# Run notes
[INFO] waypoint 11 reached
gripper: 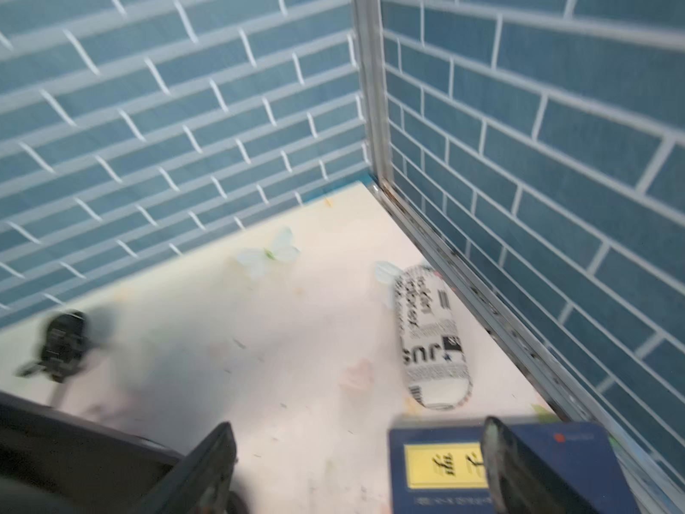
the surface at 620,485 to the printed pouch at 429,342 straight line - 177 millimeters
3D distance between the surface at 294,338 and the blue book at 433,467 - 208 millimeters
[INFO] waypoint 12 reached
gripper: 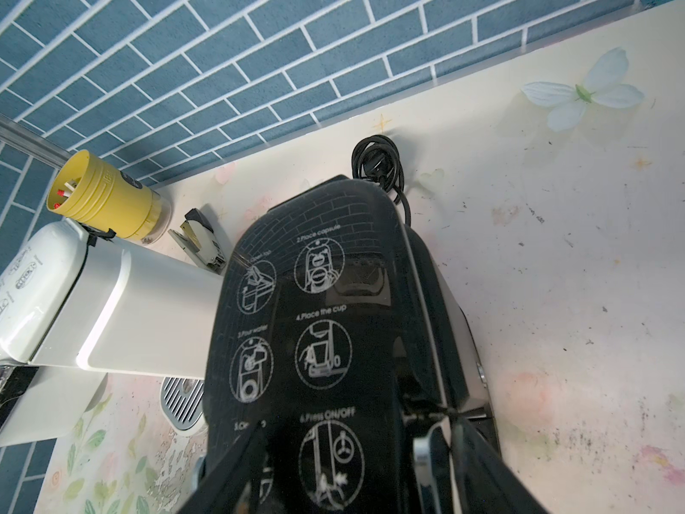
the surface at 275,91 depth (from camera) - 512 millimeters
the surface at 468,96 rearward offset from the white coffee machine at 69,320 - 165 millimeters
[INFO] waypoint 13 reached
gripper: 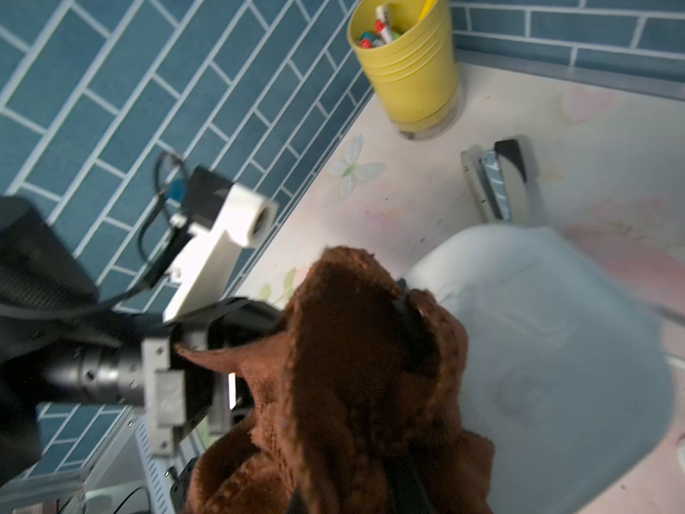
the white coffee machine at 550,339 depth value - 98 millimeters
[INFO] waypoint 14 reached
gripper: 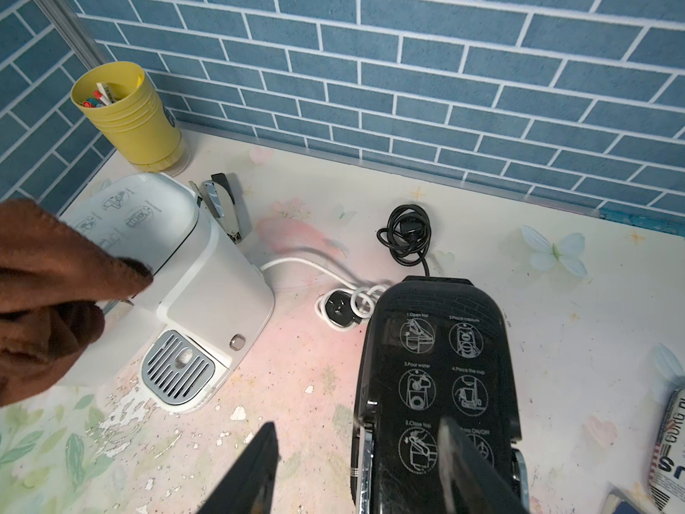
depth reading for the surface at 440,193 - 561 millimeters
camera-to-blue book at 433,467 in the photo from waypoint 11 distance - 251 millimeters
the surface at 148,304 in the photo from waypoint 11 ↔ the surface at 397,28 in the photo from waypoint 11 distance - 540 millimeters
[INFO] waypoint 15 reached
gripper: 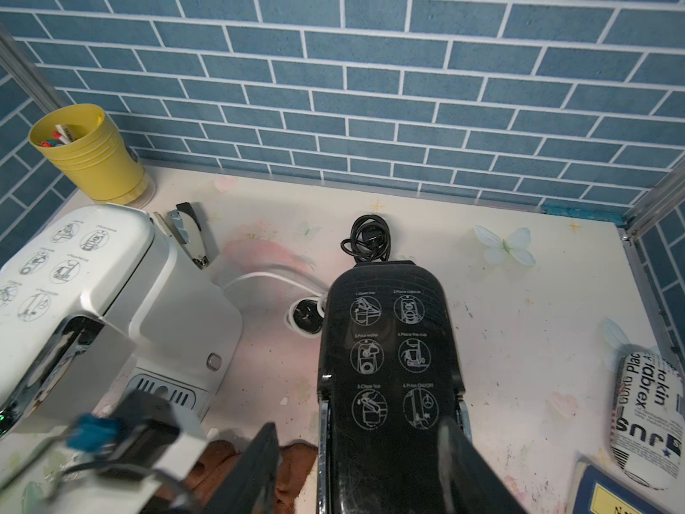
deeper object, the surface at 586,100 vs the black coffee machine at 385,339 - the surface at 586,100
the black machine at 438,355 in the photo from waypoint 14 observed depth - 187 millimeters
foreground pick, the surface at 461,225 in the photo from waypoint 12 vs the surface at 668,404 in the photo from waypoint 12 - the surface at 668,404 in the photo from waypoint 12
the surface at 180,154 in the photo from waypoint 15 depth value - 702 millimeters
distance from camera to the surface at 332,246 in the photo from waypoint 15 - 554 millimeters
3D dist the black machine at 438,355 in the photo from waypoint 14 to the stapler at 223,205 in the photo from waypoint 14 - 475 millimeters
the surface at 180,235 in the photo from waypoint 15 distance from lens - 552 millimeters
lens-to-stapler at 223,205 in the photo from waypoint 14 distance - 539 millimeters
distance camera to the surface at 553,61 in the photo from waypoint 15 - 400 millimeters
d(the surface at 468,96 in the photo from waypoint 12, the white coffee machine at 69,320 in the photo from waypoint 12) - 503 millimeters
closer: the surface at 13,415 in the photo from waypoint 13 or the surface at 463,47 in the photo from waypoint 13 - the surface at 13,415 in the photo from waypoint 13
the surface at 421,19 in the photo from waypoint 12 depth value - 399 millimeters
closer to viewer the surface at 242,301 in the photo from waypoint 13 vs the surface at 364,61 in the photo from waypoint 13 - the surface at 242,301 in the photo from waypoint 13
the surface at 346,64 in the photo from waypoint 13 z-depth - 535 millimeters
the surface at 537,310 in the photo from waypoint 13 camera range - 103 millimeters
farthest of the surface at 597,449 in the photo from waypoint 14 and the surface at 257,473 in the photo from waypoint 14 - the surface at 597,449 in the photo from waypoint 14
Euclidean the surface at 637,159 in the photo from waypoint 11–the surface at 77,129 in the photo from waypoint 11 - 612 millimeters
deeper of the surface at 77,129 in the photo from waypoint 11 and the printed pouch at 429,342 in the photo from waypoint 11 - the surface at 77,129 in the photo from waypoint 11
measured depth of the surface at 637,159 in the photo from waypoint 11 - 193 millimeters
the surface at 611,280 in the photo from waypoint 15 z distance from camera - 492 millimeters
